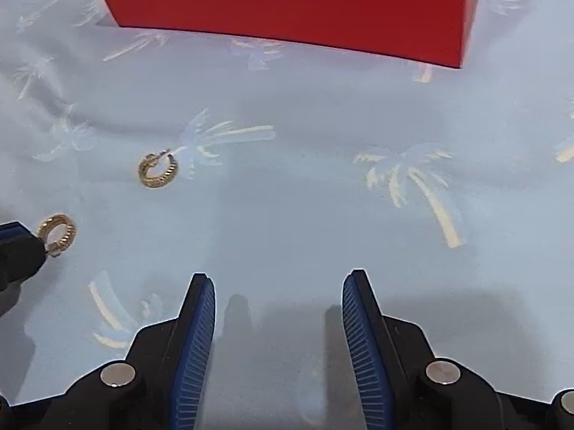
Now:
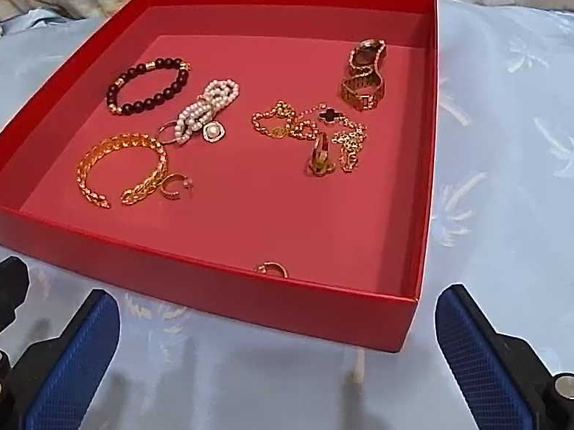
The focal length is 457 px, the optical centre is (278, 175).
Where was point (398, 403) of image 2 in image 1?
[459, 98]
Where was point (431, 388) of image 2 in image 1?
[487, 91]
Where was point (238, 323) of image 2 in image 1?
[326, 46]
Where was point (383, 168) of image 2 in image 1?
out of view
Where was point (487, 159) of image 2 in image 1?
out of view
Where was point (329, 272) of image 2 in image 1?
hidden
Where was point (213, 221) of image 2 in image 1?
out of view
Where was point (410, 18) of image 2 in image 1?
out of view
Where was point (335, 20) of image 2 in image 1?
out of view
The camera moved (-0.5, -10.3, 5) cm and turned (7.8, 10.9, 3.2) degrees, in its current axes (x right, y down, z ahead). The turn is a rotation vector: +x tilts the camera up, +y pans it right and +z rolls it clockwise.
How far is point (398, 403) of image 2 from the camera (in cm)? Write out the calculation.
Same point in image 1: (459, 98)
Lens distortion: too large to triangulate
Depth ≈ 16.3 cm
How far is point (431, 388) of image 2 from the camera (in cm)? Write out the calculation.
Same point in image 1: (487, 91)
Lens distortion: too large to triangulate
Depth ≈ 16.6 cm
